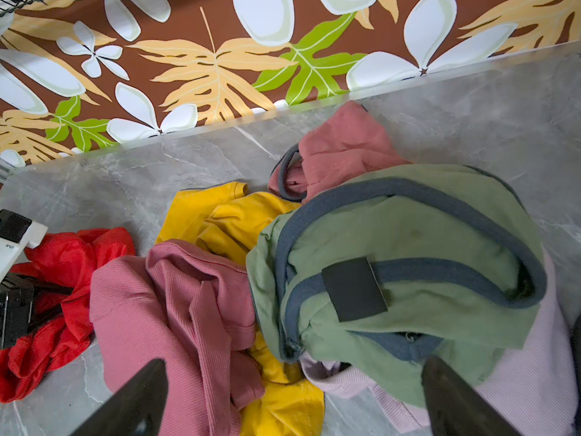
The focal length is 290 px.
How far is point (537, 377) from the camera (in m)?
0.221
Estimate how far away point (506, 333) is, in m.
0.194
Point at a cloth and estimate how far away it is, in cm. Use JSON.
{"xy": [173, 311], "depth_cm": 24.7}
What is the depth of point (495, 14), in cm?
37.8
